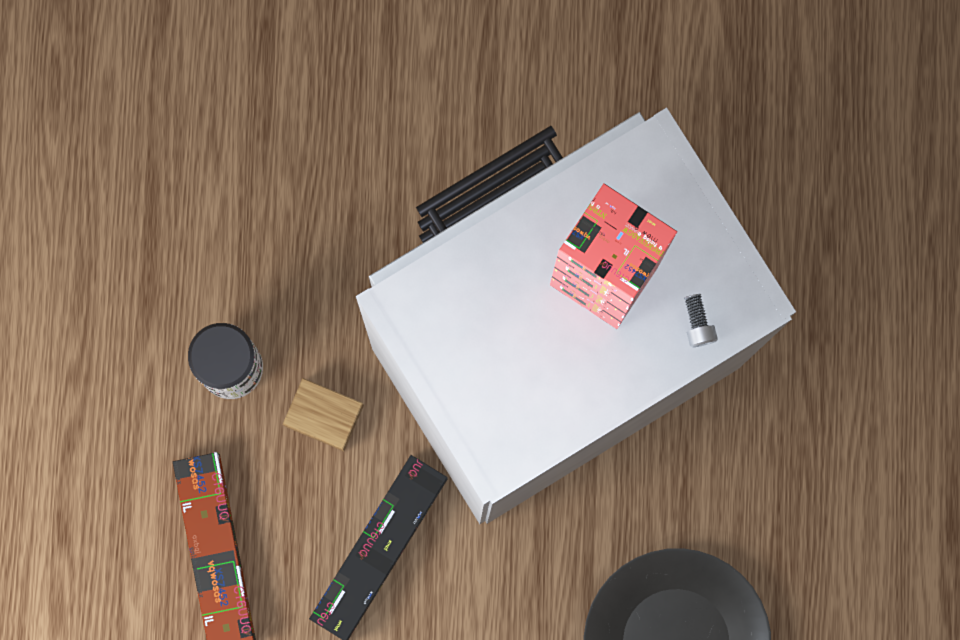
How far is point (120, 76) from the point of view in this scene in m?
2.741

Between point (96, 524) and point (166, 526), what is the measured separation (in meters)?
0.072

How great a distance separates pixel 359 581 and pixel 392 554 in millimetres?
43

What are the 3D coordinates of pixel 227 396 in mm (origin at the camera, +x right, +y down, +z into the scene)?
(-257, 78, 2668)

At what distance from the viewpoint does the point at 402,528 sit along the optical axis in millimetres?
2649

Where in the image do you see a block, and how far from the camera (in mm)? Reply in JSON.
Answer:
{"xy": [323, 414], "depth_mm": 2668}

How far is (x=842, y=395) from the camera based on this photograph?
2708mm

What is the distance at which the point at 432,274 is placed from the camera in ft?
7.473

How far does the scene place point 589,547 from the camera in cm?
268.8

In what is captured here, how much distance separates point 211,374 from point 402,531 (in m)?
0.255

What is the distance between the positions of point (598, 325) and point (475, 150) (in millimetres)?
507

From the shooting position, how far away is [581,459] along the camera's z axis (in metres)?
2.518

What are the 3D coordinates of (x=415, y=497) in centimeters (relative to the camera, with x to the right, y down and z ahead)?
(-6.5, 18.0, 265.3)

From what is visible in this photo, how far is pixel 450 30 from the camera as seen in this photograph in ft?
9.022

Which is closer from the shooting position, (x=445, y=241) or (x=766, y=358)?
(x=445, y=241)

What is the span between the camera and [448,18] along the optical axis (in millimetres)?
2751

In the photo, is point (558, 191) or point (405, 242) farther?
point (405, 242)

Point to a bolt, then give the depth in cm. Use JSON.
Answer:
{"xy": [699, 323], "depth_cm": 225.5}
